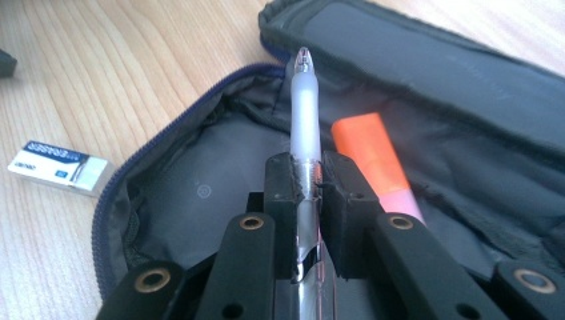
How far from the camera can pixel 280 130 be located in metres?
0.157

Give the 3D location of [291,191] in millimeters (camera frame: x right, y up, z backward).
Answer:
(3, -9, -79)

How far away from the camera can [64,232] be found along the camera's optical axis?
0.444 ft

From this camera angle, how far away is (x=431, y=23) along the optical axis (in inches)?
8.78

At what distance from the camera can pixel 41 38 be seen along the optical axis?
7.59 inches

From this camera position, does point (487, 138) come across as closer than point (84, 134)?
Yes

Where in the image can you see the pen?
(304, 100)

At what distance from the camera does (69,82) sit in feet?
0.580

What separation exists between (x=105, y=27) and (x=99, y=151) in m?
0.101

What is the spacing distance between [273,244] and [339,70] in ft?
0.372

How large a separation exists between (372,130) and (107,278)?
0.392 ft

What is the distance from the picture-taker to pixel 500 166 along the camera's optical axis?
137 mm

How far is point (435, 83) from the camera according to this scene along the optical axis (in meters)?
0.147

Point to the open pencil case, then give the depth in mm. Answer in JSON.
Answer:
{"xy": [201, 194], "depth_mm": 136}

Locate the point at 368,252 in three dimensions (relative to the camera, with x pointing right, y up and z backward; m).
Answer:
(0.022, -0.023, -0.072)

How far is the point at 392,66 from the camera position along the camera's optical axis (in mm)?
153

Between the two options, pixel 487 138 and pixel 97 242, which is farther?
pixel 487 138

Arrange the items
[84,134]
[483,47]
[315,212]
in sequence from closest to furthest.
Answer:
[315,212], [84,134], [483,47]

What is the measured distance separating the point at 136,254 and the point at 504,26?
11.69 inches

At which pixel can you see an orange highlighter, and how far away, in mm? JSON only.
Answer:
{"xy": [373, 156], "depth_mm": 129}
